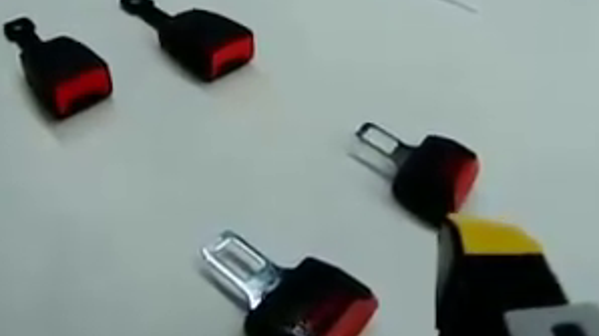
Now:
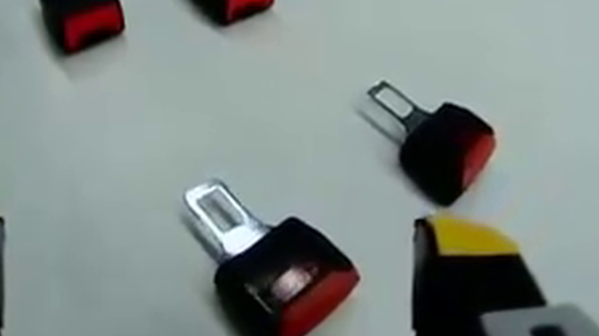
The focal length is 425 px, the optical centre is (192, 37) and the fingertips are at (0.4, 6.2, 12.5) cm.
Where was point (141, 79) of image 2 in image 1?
[135, 140]
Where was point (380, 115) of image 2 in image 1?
[369, 154]
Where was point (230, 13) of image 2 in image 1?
[214, 69]
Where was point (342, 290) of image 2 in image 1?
[364, 317]
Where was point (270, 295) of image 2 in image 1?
[305, 327]
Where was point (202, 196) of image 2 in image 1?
[217, 249]
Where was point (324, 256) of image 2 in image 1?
[346, 288]
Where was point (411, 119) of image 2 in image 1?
[398, 154]
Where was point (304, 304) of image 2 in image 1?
[334, 333]
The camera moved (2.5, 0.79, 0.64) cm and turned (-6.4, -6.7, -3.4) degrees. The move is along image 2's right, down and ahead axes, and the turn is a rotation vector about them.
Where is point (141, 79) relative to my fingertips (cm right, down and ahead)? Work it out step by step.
Same point in image 1: (135, 140)
Lens distortion: small
Without the rotation = (135, 140) rotated by (6.4, 6.7, 3.4) degrees = (181, 88)
Parallax in x = 181 - 141 = 40 px
Pixels from centre = 181 - 192 = -11 px
Depth = (focal length * move right - pixels from centre * move ahead) / parallax = (425 * 2.5 - (-11) * 0.64) / 40 = (1062.5 - (-7.04)) / 40 = 1069.54 / 40 = 26.7 cm
Right of the camera = (x - centre x) * depth / focal length = (141 - 192) * 26.7 / 425 = -3.2 cm
Down from the camera = (y - centre y) * depth / focal length = (79 - 37) * 26.7 / 425 = 2.6 cm
Offset = (right, down, depth) - fingertips = (-3.2, 2.6, 26.7) - (0.4, 6.2, 12.5) = (-3.6, -3.6, 14.2) cm
Is that point where the fingertips would close? no
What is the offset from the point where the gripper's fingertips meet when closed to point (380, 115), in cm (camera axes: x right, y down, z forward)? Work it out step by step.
Same point in image 1: (369, 154)
Lens distortion: large, but it has little effect on this depth
Without the rotation = (369, 154) rotated by (6.4, 6.7, 3.4) degrees = (419, 121)
Parallax in x = 419 - 380 = 39 px
Pixels from centre = 419 - 192 = 227 px
Depth = (focal length * move right - pixels from centre * move ahead) / parallax = (425 * 2.5 - 227 * 0.64) / 39 = (1062.5 - 145.28) / 39 = 917.22 / 39 = 23.5 cm
Right of the camera: about 11.3 cm
Down from the camera: about 4.7 cm
Offset = (right, down, depth) - fingertips = (11.3, 4.7, 23.5) - (0.4, 6.2, 12.5) = (10.9, -1.5, 11.0) cm
Is that point where the fingertips would close? no
